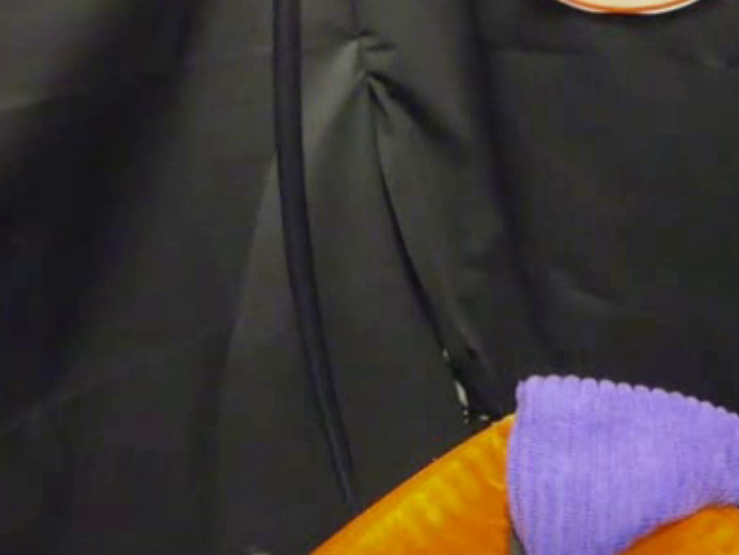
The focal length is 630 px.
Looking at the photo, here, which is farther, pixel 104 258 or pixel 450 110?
pixel 450 110

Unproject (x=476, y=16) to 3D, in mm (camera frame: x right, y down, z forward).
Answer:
(134, -397, 748)

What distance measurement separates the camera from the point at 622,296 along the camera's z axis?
2.425 feet

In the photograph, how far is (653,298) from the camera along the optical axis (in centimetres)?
70.6

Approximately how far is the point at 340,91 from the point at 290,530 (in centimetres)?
71.9

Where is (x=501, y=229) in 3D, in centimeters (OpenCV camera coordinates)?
(19.0, -7.8, 86.8)

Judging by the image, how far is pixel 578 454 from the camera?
109mm

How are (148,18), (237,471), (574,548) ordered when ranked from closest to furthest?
1. (574,548)
2. (148,18)
3. (237,471)

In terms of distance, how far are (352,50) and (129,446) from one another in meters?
0.654

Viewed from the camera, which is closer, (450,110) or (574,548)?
(574,548)

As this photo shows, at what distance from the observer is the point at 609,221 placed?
710mm

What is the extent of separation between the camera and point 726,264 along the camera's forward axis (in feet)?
2.024

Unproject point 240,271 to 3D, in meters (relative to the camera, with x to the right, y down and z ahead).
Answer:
(-0.159, -0.002, 0.754)

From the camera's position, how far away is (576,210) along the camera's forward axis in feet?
2.418

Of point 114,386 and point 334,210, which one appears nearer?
point 114,386

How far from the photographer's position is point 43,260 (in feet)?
1.895

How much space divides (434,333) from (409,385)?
106 millimetres

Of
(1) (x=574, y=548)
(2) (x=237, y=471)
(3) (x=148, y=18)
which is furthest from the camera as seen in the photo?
(2) (x=237, y=471)

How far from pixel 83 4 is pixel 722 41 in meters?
0.683

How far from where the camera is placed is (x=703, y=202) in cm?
61.1

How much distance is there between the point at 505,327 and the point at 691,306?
1.014 ft

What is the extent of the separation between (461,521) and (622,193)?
2.177ft

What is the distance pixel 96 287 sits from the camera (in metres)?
0.630
